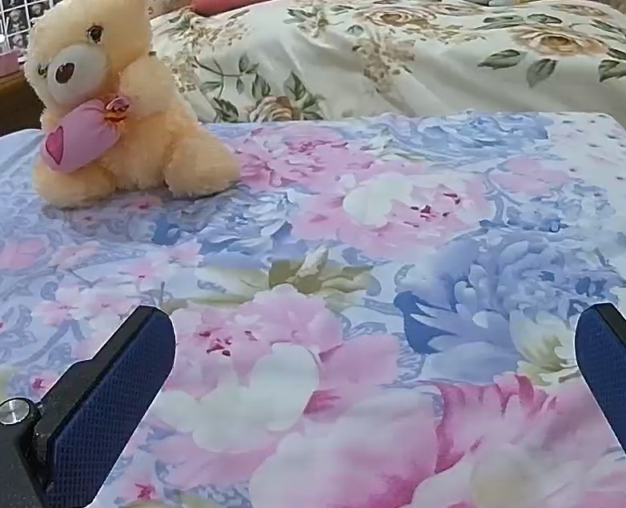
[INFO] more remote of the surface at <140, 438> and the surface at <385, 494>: The surface at <140, 438>.
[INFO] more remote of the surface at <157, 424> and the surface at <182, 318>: The surface at <182, 318>.
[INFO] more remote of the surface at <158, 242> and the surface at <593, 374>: The surface at <158, 242>.
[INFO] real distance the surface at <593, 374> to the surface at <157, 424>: 196 millimeters.
